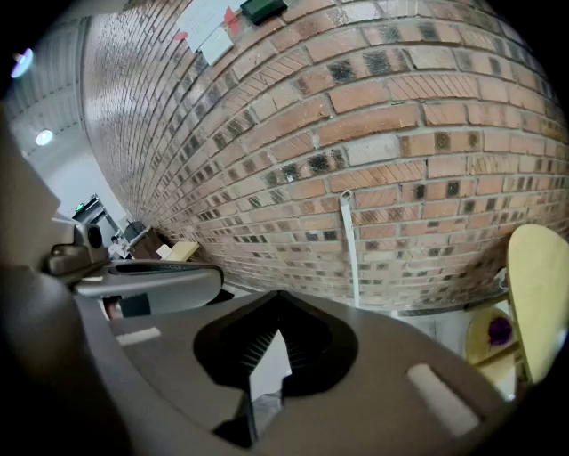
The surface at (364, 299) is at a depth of 63.1 cm.
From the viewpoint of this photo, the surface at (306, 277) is 67.7 cm away.
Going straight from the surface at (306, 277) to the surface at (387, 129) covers 67.6 cm.
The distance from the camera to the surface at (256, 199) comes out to 46.6 cm.
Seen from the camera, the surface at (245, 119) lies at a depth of 29.4 cm.
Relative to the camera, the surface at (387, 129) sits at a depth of 20.3 cm.
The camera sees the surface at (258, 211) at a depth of 49.9 cm.
